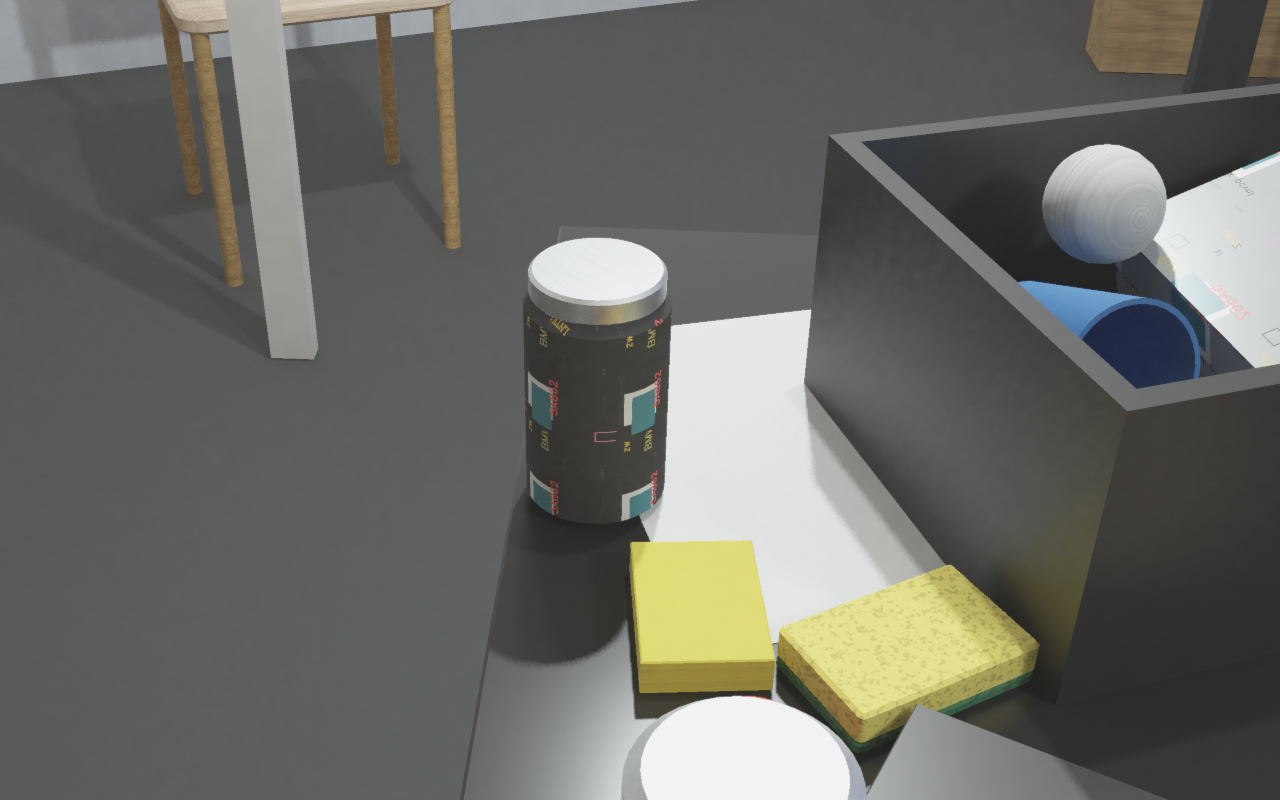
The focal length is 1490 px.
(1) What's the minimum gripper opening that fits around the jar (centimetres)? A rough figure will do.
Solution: 8
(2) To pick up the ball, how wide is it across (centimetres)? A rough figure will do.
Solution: 6
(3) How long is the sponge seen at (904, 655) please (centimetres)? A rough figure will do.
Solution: 11
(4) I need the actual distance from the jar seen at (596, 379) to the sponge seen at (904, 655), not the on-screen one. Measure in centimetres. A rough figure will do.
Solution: 21
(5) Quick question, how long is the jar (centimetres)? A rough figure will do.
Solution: 16
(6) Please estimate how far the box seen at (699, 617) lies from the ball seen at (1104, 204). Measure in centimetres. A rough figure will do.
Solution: 32
